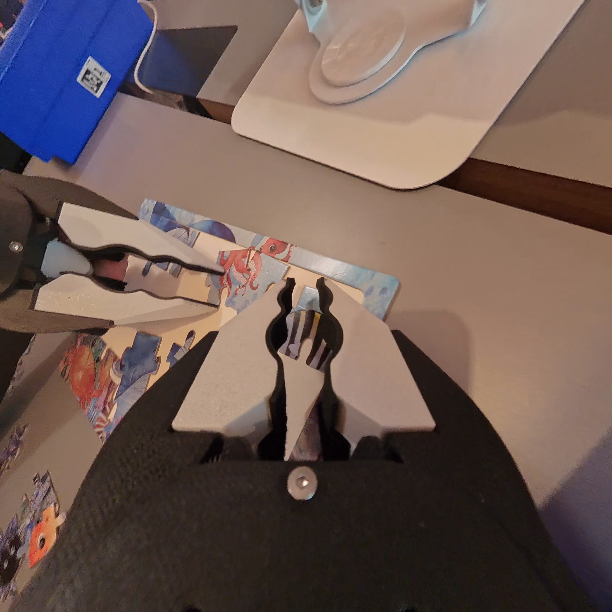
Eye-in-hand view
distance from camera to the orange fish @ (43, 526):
23.2 cm
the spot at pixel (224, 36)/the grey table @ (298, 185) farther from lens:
The spot at pixel (224, 36)
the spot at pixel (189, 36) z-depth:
35.4 cm
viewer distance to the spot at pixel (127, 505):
4.9 cm
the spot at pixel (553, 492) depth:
9.8 cm
